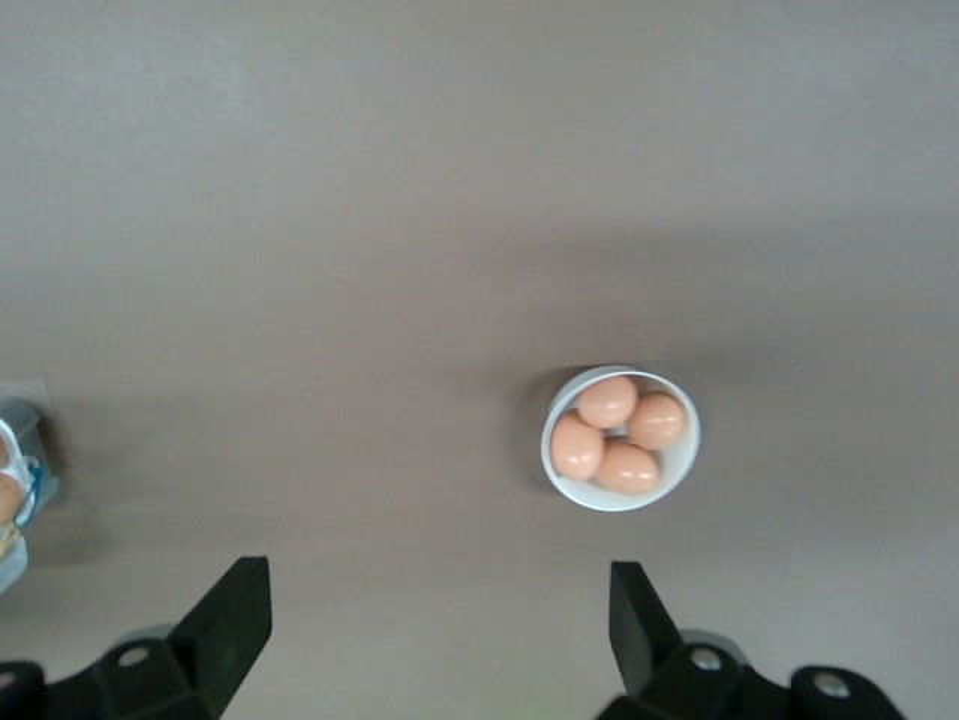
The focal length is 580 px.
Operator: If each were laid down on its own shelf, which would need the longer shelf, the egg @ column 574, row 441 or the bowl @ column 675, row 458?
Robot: the bowl
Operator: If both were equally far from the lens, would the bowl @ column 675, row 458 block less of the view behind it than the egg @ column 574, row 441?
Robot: no
